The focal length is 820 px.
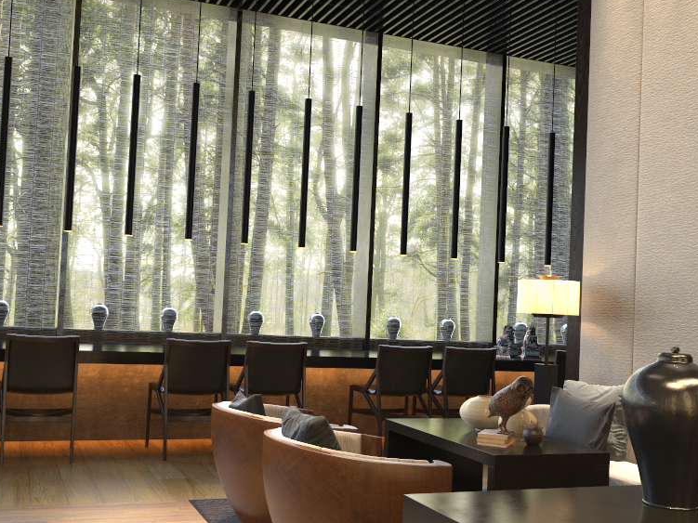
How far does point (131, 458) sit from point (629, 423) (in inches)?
152

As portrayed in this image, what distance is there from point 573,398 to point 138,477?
2.61 metres

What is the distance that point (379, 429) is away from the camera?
6.16m

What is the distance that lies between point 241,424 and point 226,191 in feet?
14.9

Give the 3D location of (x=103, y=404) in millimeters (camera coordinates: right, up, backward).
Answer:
(-1872, -1092, -6187)

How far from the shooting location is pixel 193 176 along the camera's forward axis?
6.54 m

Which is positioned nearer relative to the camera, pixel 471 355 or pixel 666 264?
pixel 666 264

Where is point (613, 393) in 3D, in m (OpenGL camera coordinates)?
(1.43, -0.71, -4.49)

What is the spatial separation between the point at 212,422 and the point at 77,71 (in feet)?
11.6

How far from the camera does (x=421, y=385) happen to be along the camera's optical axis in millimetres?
6426

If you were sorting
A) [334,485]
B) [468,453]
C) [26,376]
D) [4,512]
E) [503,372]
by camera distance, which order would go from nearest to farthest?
[334,485] < [468,453] < [4,512] < [26,376] < [503,372]

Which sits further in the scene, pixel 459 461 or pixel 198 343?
pixel 198 343

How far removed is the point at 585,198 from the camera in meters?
5.39

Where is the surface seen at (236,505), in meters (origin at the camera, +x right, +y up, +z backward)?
(-0.52, -1.13, -3.76)

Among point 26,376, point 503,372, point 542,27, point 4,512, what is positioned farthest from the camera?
point 542,27

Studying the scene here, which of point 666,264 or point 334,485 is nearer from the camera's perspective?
point 334,485

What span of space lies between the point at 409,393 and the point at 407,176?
6.49 feet

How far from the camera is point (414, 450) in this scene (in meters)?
4.32

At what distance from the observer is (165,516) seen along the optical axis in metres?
4.08

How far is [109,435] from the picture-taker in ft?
20.3

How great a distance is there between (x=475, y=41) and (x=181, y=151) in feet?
43.3

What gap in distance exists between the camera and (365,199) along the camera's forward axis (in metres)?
8.48

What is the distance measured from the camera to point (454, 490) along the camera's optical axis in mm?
4400
